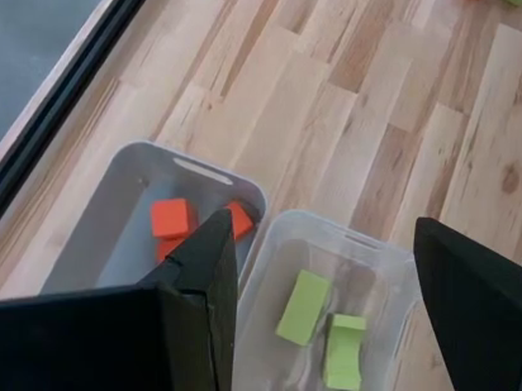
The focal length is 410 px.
camera range to the lime green block at pixel (x=309, y=295) (millimeters): 384
real length of the lime green block at pixel (x=309, y=295) (millimeters): 63
the lime green block at pixel (x=309, y=295) width estimate (millimeters): 32
